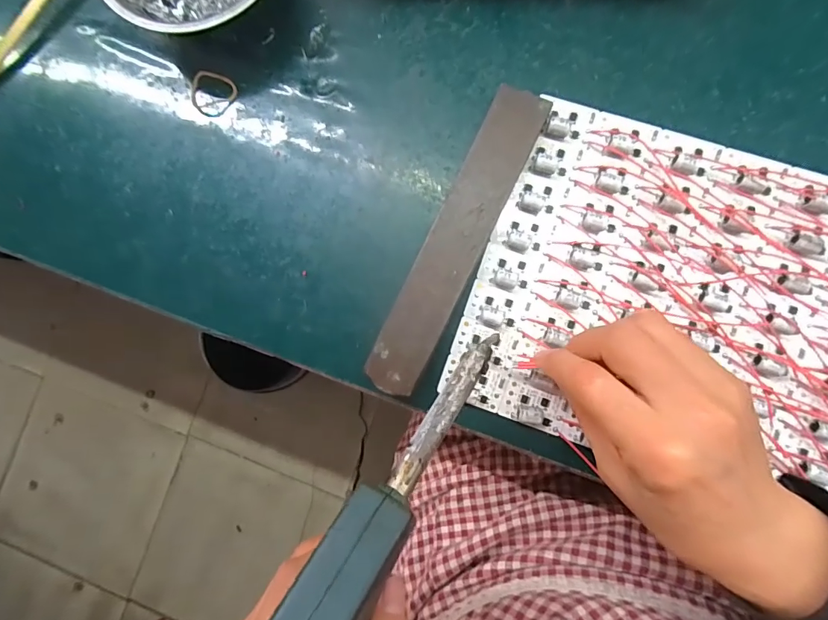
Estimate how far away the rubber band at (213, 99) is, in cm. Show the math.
Opposite edges: (209, 71), (209, 118)
True size ≈ 3.2 cm
Size in the image = 118 − 71 = 47 px
Focal length ≈ 440 px
Distance = focal length × true size / size in the image = 440 × 3.2 / 47 = 30.0 cm
